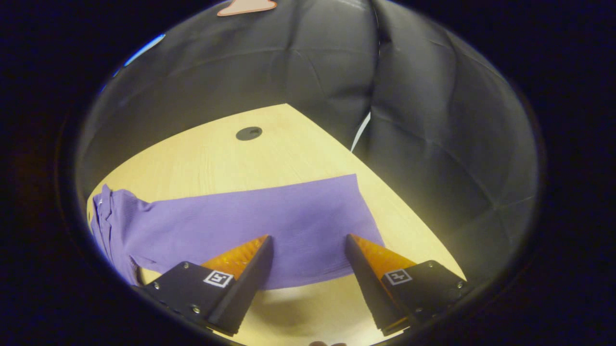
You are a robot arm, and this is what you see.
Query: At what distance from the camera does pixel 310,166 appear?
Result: about 220 millimeters
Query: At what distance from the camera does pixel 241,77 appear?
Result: about 293 millimeters
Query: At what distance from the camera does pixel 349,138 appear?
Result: about 536 millimeters
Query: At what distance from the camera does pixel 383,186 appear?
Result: about 197 millimeters
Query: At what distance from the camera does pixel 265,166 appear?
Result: about 217 millimeters
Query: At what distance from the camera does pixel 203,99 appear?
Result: about 282 millimeters
